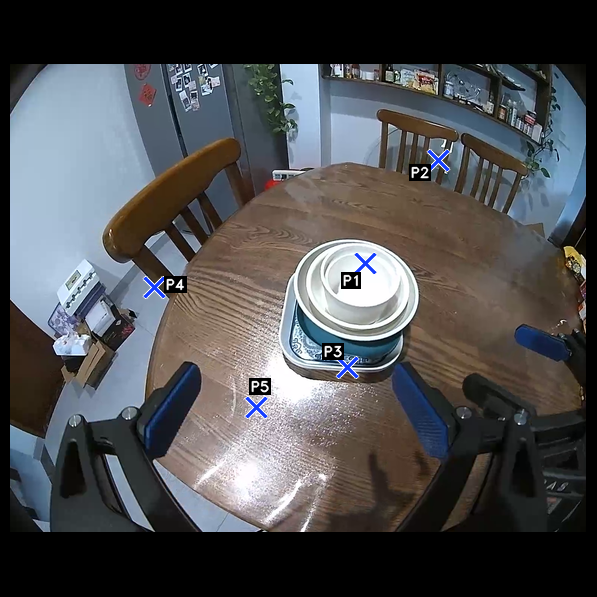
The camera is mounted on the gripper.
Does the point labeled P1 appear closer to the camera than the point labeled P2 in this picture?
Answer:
Yes.
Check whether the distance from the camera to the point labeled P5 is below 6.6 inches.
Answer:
No.
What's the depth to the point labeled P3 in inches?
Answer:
9.3 inches.
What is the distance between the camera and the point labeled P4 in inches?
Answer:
55.8 inches.
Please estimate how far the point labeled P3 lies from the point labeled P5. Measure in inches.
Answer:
4.5 inches.
